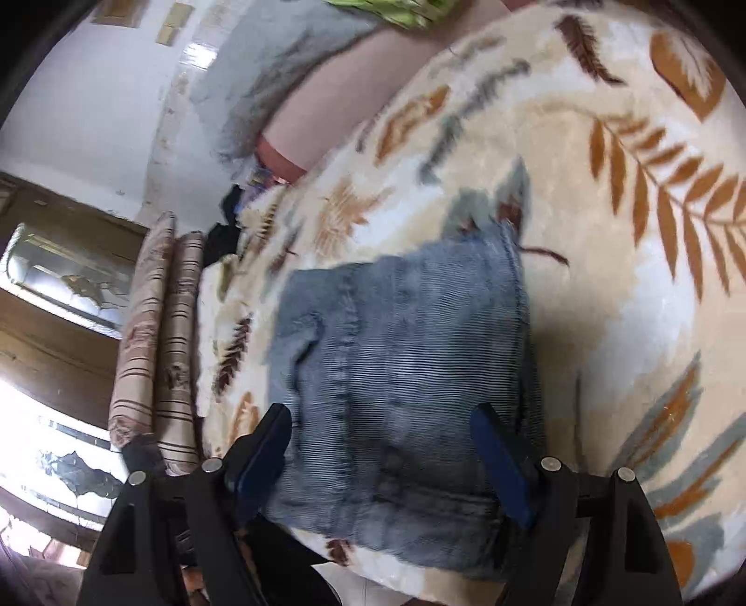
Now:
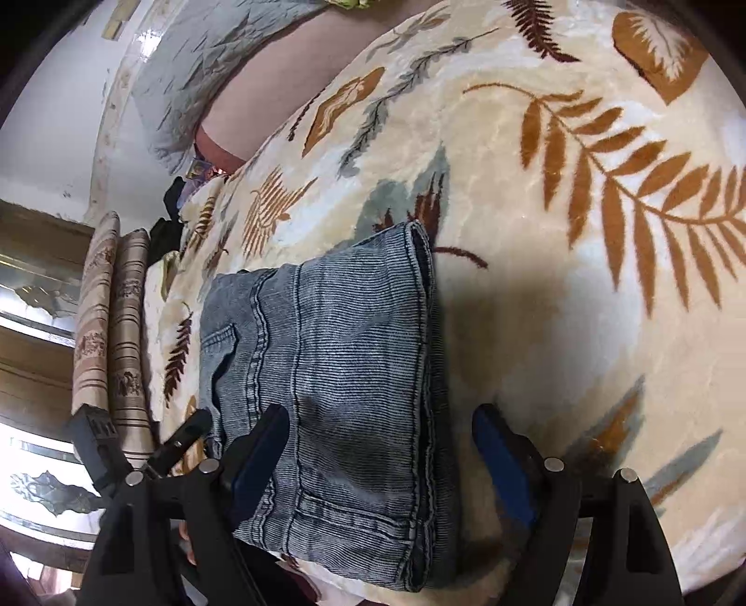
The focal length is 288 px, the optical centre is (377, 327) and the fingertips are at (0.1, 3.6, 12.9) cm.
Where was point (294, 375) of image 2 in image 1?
[392, 355]
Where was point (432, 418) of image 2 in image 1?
[529, 390]
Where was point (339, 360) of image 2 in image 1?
[443, 339]
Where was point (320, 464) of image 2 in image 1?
[407, 446]
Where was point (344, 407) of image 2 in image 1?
[445, 384]
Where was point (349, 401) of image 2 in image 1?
[450, 377]
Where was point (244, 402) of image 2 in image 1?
[330, 384]
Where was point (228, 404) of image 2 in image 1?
[311, 387]
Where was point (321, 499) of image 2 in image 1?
[404, 481]
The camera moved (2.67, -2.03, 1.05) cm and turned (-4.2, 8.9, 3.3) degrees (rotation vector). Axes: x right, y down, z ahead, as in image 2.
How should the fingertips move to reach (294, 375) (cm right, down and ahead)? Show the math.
Same point in image 1: (392, 355)
Lens distortion: too large to triangulate
Depth: about 14.2 cm
Right of the camera: about -4.3 cm
Down from the camera: about 2.5 cm
Offset = (right, down, depth) - fingertips = (-4.3, 2.5, 14.2) - (0.1, 3.6, 12.9) = (-4.4, -1.1, 1.3) cm
Would closing now pinch that exact spot? no
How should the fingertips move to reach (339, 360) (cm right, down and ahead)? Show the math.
Same point in image 1: (443, 339)
Lens distortion: small
Without the rotation = (443, 339) rotated by (4.2, -8.9, -3.3) degrees = (397, 315)
Disparity in x = 397 - 339 = 58 px
Pixels from centre = 397 - 377 = 20 px
Depth = (focal length * move right - pixels from centre * move ahead) / disparity = (288 * 2.67 - 20 * 1.05) / 58 = (768.96 - 21) / 58 = 747.96 / 58 = 12.9 cm
Right of the camera = (x - centre x) * depth / focal length = (339 - 377) * 12.9 / 288 = -1.7 cm
Down from the camera = (y - centre y) * depth / focal length = (360 - 327) * 12.9 / 288 = 1.5 cm
Offset = (right, down, depth) - fingertips = (-1.7, 1.5, 12.9) - (0.1, 3.6, 12.9) = (-1.8, -2.1, 0.0) cm
Would closing now pinch that exact spot? no
